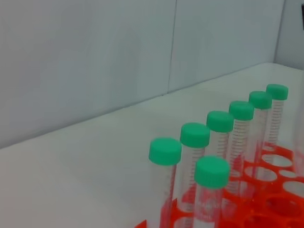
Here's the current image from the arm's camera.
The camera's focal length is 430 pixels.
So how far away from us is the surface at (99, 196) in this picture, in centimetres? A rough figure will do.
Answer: Around 43 cm
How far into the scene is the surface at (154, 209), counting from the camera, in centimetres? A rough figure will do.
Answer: Around 29 cm
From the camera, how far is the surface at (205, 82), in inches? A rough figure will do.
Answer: Around 32 in
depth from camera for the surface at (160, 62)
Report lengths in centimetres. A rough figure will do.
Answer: Around 69 cm
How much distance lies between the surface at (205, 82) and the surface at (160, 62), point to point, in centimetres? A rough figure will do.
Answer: Around 14 cm
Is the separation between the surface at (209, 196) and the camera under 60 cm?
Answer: Yes
